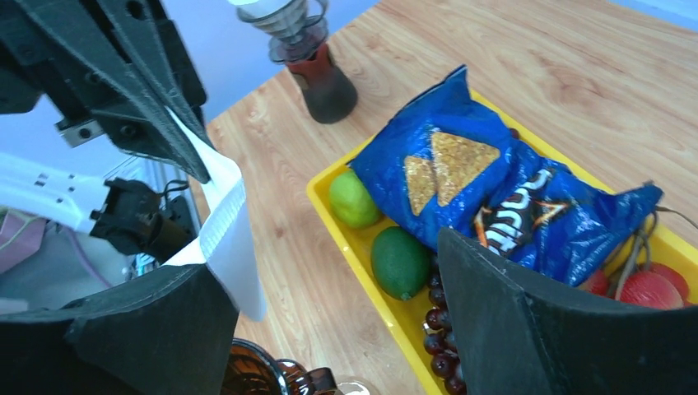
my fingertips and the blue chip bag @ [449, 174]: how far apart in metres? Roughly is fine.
0.21 meters.
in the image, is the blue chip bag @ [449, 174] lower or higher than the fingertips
Higher.
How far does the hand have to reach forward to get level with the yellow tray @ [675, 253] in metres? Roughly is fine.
0.07 meters.
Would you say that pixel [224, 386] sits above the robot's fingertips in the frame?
No.
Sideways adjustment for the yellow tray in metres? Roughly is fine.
0.27 meters to the right.
